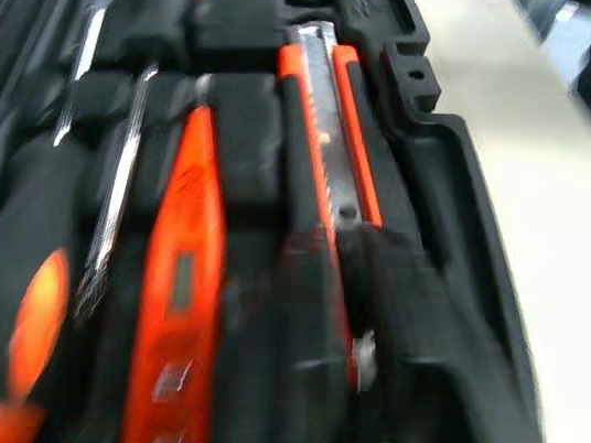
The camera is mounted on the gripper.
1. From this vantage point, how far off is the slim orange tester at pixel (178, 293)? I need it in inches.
3.8 inches
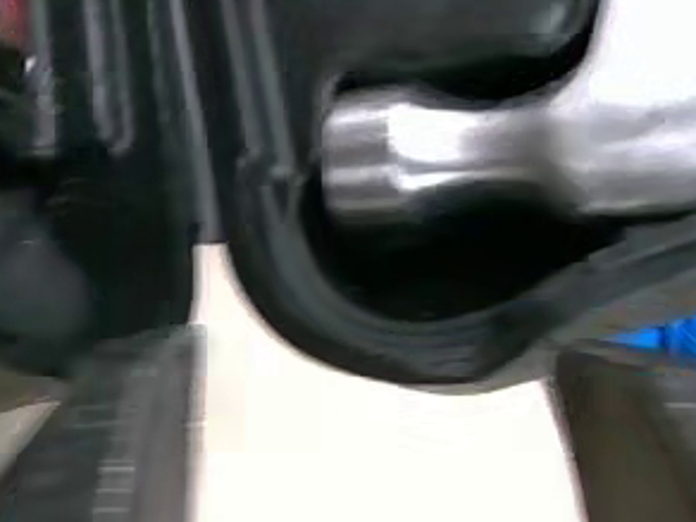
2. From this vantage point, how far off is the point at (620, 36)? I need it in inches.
4.9 inches
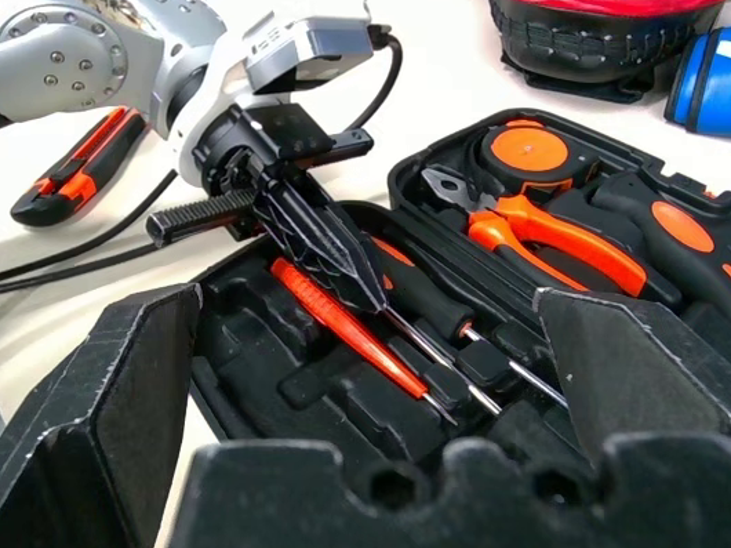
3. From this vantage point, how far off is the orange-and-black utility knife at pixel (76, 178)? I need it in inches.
13.8 inches
